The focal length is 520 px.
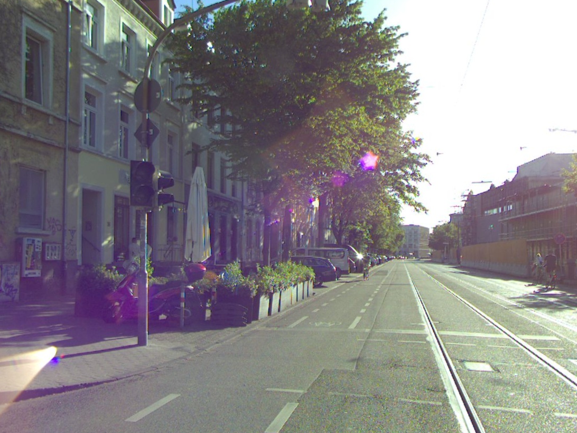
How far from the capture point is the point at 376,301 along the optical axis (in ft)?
56.0

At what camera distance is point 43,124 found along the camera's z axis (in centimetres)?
1448

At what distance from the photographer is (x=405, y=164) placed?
4649 cm

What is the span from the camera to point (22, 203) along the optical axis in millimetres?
13754

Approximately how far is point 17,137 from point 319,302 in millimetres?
10311

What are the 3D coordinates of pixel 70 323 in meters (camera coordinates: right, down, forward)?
(-4.40, 2.07, 10.01)

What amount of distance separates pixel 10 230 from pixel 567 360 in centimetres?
1257

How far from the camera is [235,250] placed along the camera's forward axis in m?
32.7

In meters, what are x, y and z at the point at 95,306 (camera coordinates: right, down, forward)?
(-4.26, 1.91, 11.01)

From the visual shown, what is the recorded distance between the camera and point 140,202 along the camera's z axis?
851 centimetres

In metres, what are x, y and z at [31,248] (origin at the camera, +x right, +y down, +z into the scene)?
(-6.95, 0.83, 13.43)

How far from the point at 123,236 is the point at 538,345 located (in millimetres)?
15020

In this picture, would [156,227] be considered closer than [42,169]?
No

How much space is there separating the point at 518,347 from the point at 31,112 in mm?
13048

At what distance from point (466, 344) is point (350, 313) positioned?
4905mm

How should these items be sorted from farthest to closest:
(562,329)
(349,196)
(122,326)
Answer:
(349,196) → (562,329) → (122,326)

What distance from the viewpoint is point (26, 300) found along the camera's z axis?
12960 millimetres

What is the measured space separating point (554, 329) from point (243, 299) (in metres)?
6.63

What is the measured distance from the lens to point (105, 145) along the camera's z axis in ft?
59.1

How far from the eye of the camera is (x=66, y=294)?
15077 mm

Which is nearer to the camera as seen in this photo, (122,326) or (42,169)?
(122,326)

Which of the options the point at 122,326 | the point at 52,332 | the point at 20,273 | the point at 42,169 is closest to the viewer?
the point at 52,332

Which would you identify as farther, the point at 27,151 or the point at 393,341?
the point at 27,151
